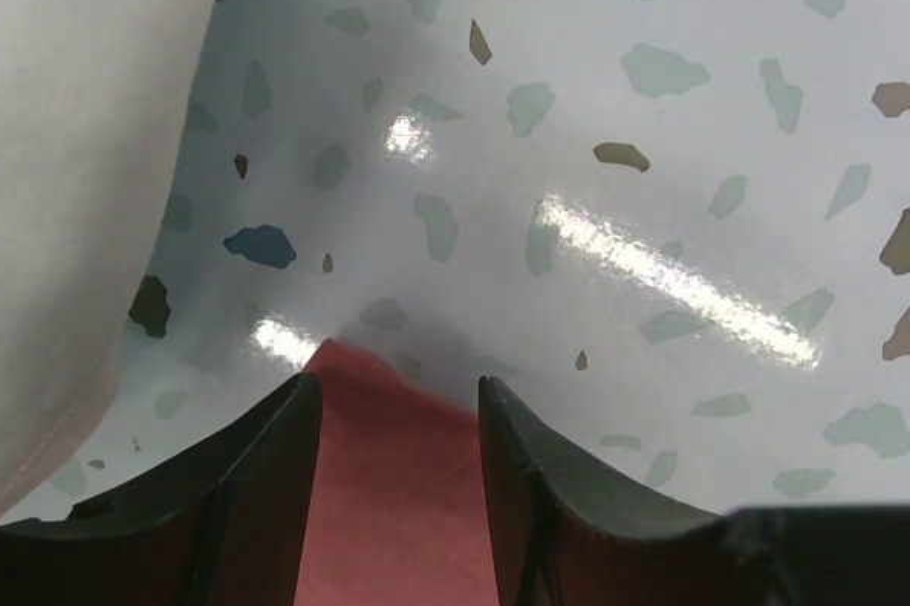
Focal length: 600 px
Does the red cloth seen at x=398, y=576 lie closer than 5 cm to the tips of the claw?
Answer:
nope
